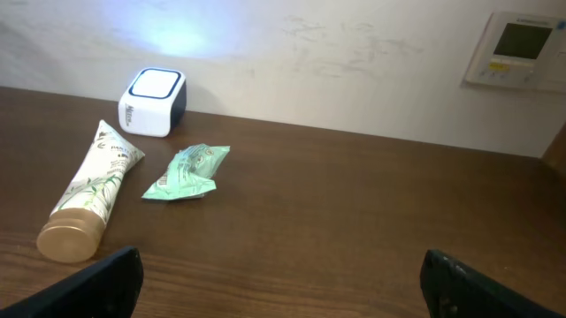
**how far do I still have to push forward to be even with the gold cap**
138 millimetres

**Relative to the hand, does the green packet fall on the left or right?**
left

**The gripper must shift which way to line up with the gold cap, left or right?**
left

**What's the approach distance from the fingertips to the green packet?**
234 millimetres

